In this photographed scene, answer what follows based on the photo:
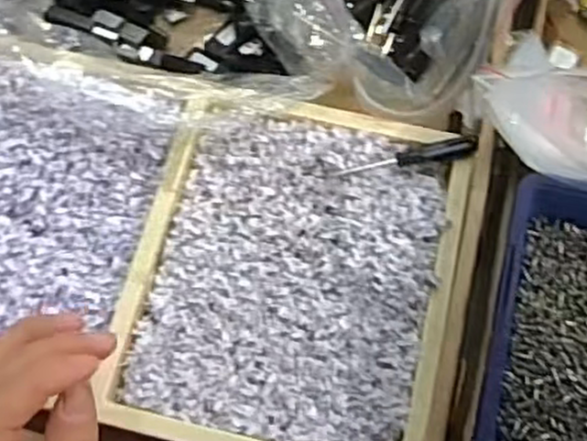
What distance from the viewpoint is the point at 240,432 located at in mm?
368

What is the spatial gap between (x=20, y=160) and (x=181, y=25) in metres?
0.138

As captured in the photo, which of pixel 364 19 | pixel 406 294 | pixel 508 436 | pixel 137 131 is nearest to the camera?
pixel 508 436

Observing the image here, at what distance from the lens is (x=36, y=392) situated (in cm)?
27.3

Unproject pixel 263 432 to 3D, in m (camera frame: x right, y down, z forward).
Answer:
(-0.015, 0.104, 0.367)

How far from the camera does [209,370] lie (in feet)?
1.253

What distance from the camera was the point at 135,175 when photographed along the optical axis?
0.424 meters

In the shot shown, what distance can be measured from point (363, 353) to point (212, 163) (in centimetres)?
13.8

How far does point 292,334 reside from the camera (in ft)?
1.275

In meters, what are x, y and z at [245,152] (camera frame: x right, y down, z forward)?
(-0.028, -0.040, 0.424)

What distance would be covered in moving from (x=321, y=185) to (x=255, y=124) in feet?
0.179

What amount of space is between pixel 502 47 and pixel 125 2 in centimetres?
24.0

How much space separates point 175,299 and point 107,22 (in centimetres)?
18.5

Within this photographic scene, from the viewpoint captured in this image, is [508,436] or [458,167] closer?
[508,436]

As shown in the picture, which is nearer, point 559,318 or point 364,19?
point 559,318

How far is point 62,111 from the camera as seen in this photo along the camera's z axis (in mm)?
421

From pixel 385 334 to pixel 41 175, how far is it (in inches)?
8.29

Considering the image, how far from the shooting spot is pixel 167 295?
1.311 ft

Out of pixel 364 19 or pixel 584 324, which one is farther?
pixel 364 19

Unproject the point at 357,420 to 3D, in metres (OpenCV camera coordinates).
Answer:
(0.032, 0.099, 0.366)

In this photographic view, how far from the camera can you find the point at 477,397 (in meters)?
0.344

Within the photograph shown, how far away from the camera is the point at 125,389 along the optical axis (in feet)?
1.234

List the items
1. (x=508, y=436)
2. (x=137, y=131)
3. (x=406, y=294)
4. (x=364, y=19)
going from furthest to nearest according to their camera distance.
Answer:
(x=364, y=19) → (x=137, y=131) → (x=406, y=294) → (x=508, y=436)
